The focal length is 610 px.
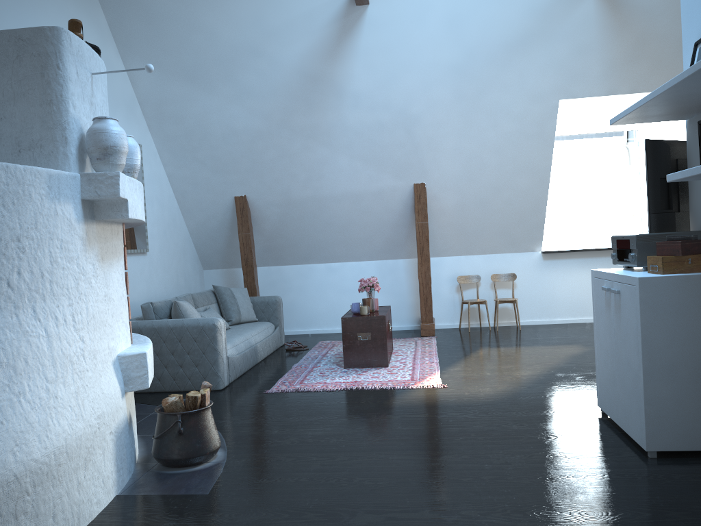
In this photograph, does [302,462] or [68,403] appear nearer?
[68,403]

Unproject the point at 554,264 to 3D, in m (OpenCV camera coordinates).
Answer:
(2.65, 0.01, 7.88)

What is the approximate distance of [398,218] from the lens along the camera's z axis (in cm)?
766

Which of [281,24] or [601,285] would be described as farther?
[281,24]

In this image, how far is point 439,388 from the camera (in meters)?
4.79

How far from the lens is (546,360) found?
562 cm

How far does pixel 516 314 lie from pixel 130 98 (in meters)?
5.29

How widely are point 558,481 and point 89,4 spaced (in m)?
5.77

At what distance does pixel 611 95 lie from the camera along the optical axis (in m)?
6.39

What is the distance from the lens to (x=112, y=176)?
298 cm

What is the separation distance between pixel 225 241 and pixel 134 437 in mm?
4805

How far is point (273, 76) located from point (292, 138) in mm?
768

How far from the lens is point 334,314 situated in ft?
27.1

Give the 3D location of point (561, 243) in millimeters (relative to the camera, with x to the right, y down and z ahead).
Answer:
(2789, -258, 8042)

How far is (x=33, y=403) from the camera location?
2.45 metres

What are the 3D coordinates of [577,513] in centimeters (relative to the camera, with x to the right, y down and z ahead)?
(94, 104, 252)

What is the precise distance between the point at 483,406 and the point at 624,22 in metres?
4.10

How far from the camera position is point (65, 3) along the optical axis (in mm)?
5424

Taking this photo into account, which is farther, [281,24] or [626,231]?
[626,231]

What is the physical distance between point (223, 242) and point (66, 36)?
5182 millimetres

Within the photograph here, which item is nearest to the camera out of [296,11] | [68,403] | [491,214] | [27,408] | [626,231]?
[27,408]

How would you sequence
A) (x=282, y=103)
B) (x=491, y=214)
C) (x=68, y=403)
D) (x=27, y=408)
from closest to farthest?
1. (x=27, y=408)
2. (x=68, y=403)
3. (x=282, y=103)
4. (x=491, y=214)

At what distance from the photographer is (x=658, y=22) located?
5.87 m
